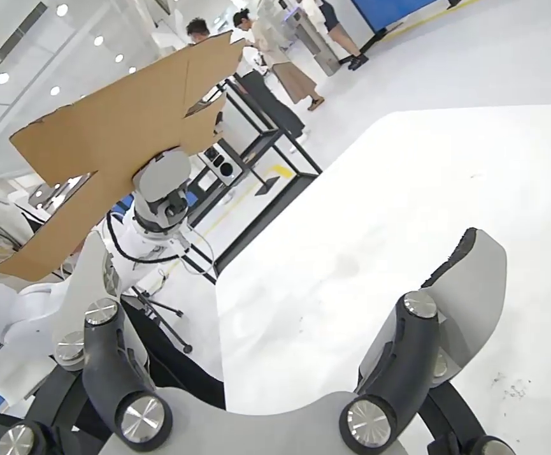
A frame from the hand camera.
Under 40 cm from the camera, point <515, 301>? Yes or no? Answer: Yes
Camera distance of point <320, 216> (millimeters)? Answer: Somewhere near 605 mm.
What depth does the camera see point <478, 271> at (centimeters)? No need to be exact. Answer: It's roughly 8 cm from the lens.
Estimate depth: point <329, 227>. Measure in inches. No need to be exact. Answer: That's 22 in.
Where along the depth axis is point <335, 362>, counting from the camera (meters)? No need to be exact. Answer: Depth: 0.36 m.
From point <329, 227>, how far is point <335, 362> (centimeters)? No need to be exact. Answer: It's about 26 cm.
